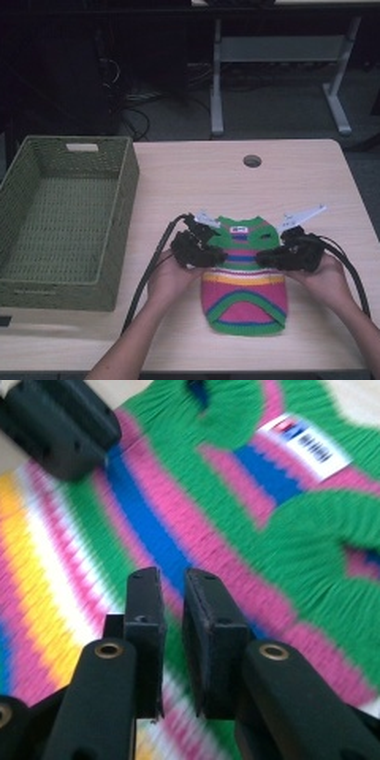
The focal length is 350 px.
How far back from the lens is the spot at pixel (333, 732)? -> Close to 2.1 inches.
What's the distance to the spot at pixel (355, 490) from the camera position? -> I'd estimate 5.4 inches.
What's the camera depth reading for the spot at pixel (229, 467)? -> 5.7 inches or so.
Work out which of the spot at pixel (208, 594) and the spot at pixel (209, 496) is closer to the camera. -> The spot at pixel (208, 594).
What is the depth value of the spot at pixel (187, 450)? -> Its depth is about 5.8 inches.
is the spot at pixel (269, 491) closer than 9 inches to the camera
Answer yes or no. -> yes
